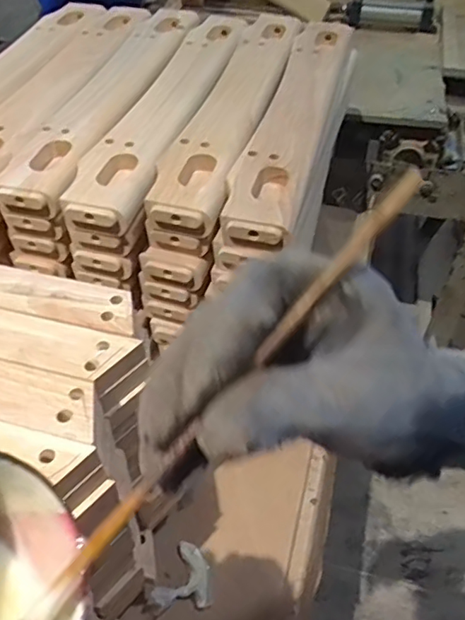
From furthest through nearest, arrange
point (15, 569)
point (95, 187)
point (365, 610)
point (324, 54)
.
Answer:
point (365, 610) → point (324, 54) → point (95, 187) → point (15, 569)

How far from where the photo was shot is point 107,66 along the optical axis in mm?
701

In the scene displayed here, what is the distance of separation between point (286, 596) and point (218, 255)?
350 mm

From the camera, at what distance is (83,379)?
37.0cm

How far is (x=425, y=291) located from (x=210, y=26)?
110.6cm

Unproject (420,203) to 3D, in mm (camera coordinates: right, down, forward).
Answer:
(361, -204, 1077)

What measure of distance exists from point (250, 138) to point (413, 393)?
0.443 meters

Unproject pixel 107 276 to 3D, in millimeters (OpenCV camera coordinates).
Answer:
(-128, -35, 560)

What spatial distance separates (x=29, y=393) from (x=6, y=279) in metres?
0.119

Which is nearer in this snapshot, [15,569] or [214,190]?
[15,569]

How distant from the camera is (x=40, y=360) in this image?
1.257ft

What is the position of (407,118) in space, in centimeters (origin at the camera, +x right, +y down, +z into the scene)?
(30.0, -32.8, 96.3)

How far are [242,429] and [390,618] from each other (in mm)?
1311

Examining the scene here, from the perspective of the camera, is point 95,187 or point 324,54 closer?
point 95,187

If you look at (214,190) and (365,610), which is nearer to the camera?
(214,190)

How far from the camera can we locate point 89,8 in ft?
2.784

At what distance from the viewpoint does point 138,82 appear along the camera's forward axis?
26.38 inches

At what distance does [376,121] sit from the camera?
0.987 m

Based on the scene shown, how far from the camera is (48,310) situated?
16.32 inches

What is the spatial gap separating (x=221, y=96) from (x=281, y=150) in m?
0.154

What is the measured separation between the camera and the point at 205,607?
0.532 meters

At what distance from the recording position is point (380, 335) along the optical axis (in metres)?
0.184

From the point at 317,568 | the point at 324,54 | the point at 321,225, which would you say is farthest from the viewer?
the point at 321,225
